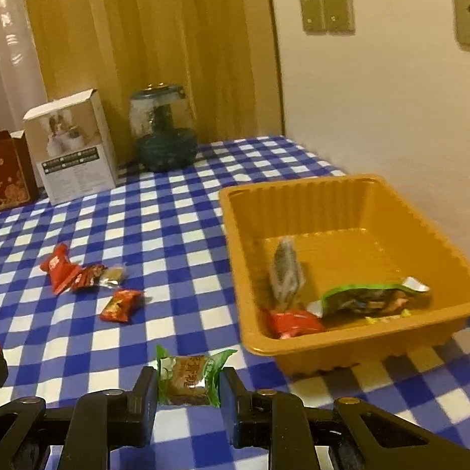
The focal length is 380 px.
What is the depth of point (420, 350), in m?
0.277
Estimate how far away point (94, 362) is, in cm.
33.7
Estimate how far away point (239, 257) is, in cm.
32.0
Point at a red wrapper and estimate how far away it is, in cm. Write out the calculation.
Pixel: (123, 302)
Opposite edges: (112, 321), (128, 289)
Size in pixels = √((128 - 112)² + (321 - 289)²) = 36 px
Physical size ≈ 3.7 cm
Depth = focal length × physical size / size in pixels = 380 × 3.7 / 36 = 39.1 cm
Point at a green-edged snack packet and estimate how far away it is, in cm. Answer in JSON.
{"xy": [187, 379], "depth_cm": 13.7}
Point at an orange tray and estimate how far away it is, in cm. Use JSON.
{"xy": [355, 231], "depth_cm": 44.1}
